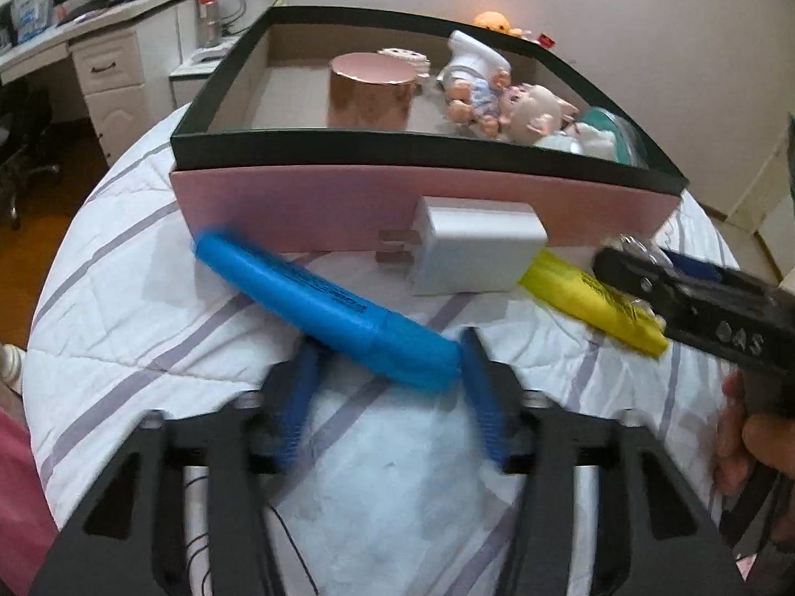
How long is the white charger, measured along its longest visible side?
0.061 m

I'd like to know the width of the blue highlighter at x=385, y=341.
0.019 m

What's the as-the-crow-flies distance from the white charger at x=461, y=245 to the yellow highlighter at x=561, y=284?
0.061 m

